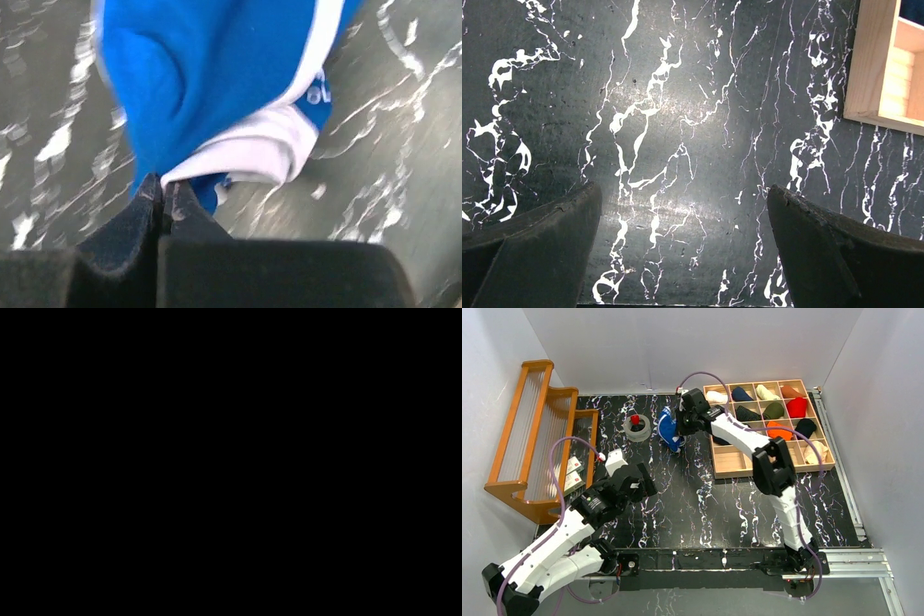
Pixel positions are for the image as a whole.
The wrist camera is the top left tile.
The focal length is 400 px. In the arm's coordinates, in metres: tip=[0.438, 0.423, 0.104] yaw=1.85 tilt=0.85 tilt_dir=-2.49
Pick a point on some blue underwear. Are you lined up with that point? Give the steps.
Blue underwear: pixel (211, 48)
Going straight down, the gripper lands at: (228, 152)
Gap right in the picture: about 0.009 m, after correcting for the viewing angle (in raw pixels, the point is left of the landing spot)
Gap up in the picture: about 0.052 m
Picture right, in the arm's axes = (cos(yaw), sin(yaw)) = (cos(1.85), sin(1.85)) = (-0.276, 0.961)
Picture up, in the arm's axes = (-sin(yaw), cos(yaw)) = (-0.961, -0.276)
Move = gap right * picture right + gap up * picture up = 0.009 * (-0.276, 0.961) + 0.052 * (-0.961, -0.276) = (-0.052, -0.006) m
New position = tip + move = (0.438, 0.423) + (-0.052, -0.006) = (0.386, 0.417) m
Length of the move = sqrt((-0.052)^2 + (-0.006)^2) = 0.052 m
Lined up (within 0.02 m)? 0.052 >= 0.02, so no
